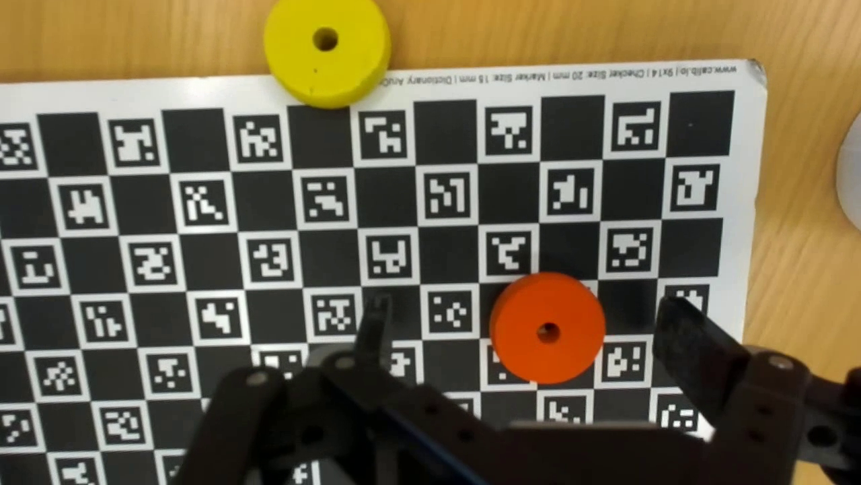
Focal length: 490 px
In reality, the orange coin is 3.7 centimetres wide.
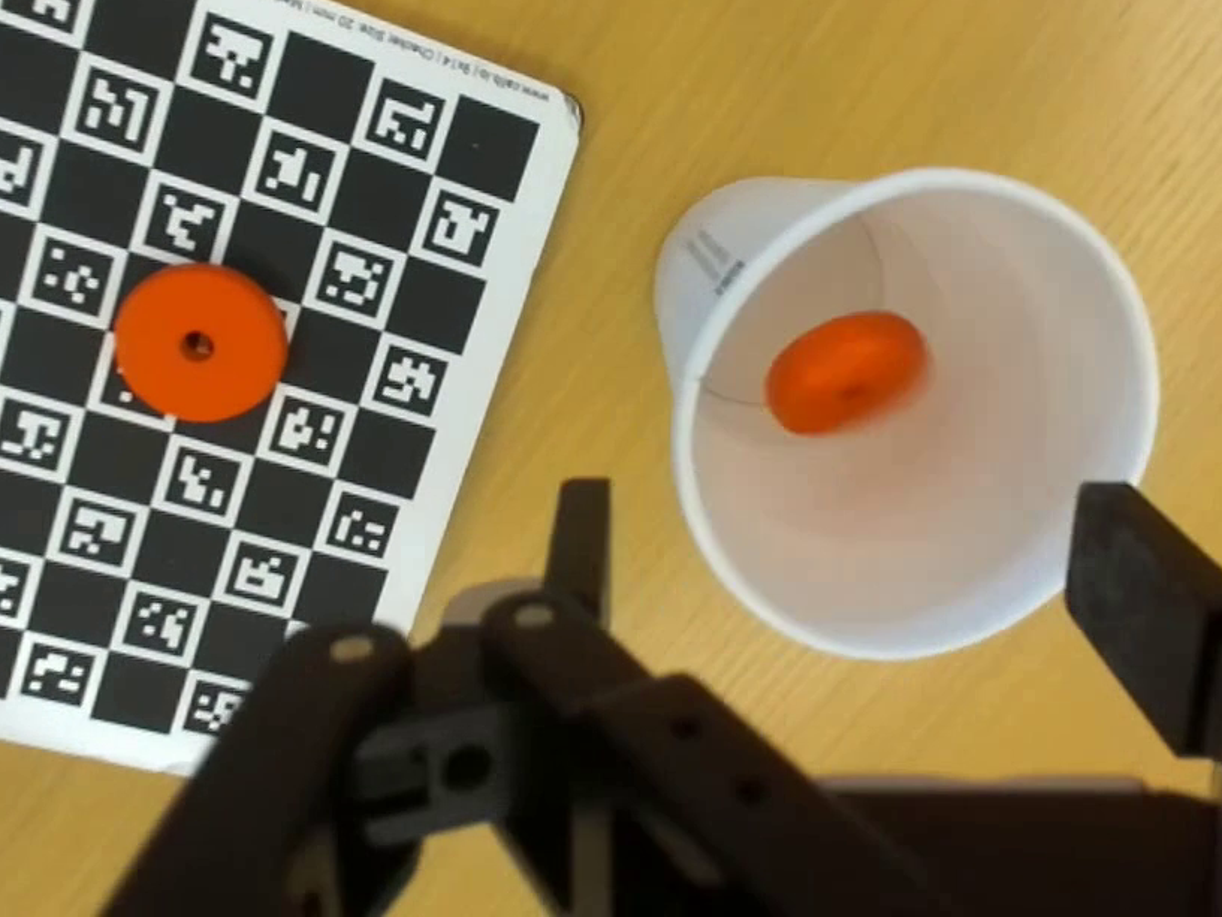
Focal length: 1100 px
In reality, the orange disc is 3.8 centimetres wide.
